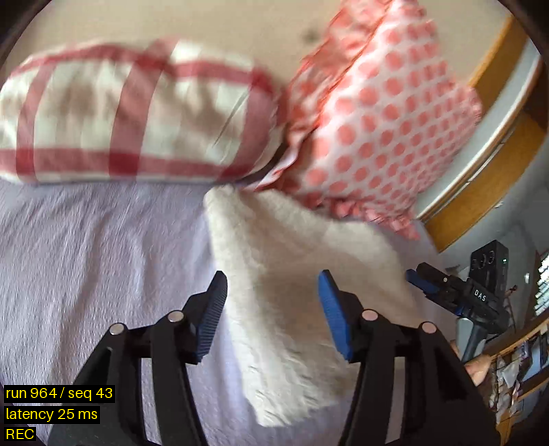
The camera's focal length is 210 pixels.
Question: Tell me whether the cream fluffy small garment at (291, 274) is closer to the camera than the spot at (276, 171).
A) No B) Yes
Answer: B

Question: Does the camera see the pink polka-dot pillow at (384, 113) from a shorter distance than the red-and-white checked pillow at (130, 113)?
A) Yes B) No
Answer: B

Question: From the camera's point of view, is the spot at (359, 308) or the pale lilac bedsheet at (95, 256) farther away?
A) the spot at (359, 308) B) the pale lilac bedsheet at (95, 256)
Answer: B

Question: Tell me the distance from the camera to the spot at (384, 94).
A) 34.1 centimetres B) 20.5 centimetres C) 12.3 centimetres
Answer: B

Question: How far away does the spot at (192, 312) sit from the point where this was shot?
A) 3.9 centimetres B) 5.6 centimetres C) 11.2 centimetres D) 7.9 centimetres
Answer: D

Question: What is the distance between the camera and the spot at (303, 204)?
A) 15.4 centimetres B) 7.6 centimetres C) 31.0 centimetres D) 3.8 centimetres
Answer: C

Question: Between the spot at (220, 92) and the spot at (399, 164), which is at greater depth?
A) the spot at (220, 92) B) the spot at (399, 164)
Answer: B

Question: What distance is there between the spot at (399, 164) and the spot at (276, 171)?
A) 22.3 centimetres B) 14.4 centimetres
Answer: A

